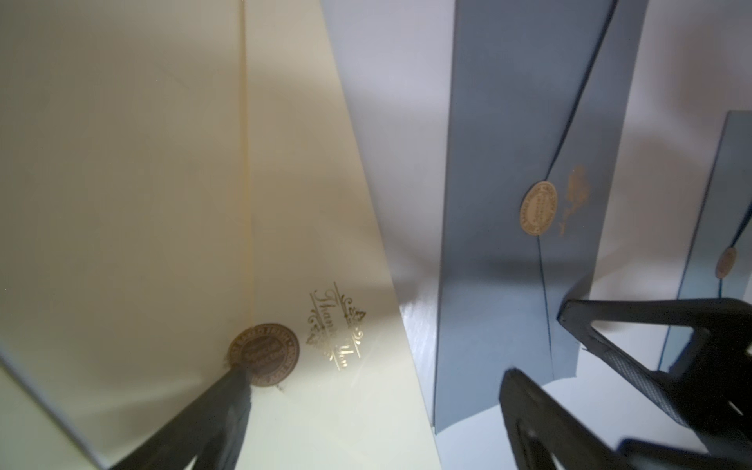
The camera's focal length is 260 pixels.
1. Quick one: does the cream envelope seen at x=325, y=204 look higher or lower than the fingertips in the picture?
Higher.
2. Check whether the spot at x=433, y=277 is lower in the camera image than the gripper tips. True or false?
False.
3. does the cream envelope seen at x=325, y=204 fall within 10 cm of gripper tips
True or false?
True.
